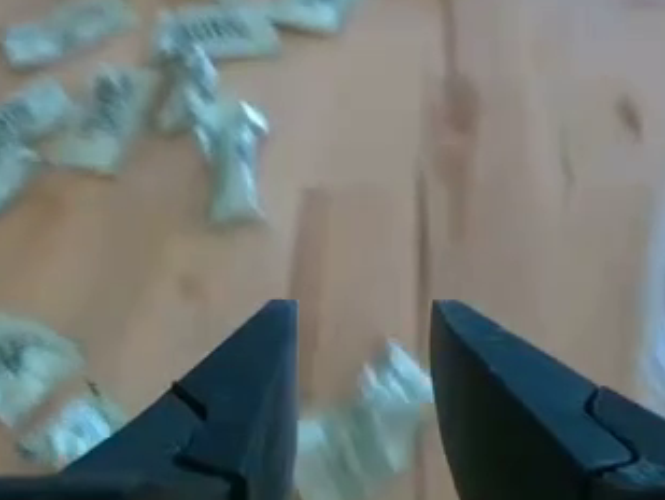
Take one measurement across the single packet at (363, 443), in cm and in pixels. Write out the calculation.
Real size ≈ 2.6 cm
Edges: (326, 409), (394, 472)
Size in pixels = √((394 − 326)² + (472 − 409)²) = 93 px
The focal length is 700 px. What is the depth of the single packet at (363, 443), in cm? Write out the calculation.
Distance = focal length × real size / size in pixels = 700 × 2.6 / 93 = 19.6 cm
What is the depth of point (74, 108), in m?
0.295
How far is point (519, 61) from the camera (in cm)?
30.2
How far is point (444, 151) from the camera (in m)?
0.273
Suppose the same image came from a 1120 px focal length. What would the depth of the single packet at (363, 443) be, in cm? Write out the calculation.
Distance = focal length × real size / size in pixels = 1120 × 2.6 / 93 = 31.3 cm
